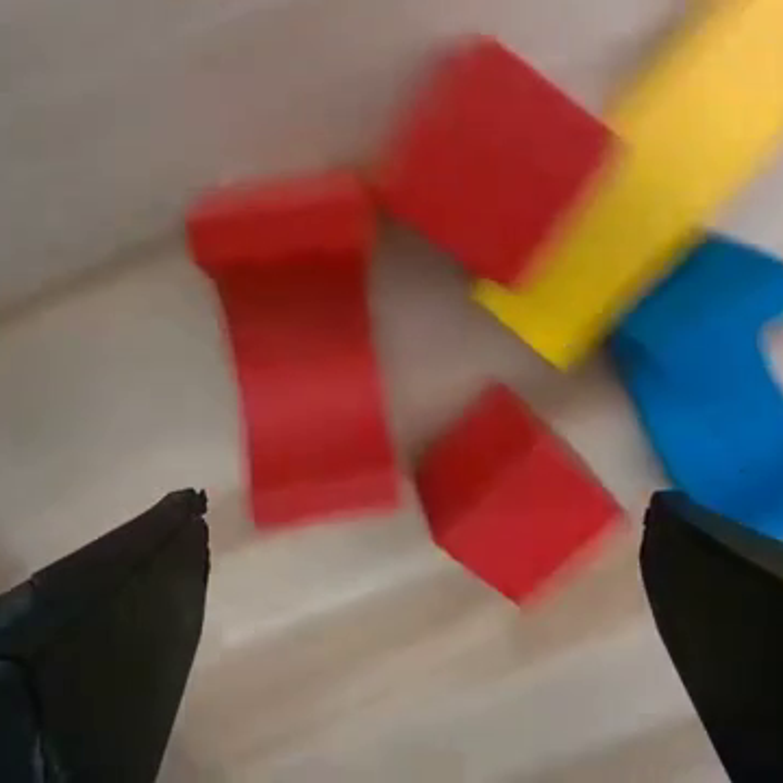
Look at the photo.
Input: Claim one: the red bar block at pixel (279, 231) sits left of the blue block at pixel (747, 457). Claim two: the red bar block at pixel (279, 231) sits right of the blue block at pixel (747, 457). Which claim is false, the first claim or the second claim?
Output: The second claim
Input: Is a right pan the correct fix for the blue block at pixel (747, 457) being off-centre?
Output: Yes
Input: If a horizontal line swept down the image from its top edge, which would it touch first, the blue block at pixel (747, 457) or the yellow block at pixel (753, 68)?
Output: The yellow block
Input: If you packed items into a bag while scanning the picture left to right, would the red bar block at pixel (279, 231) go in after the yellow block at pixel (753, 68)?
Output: No
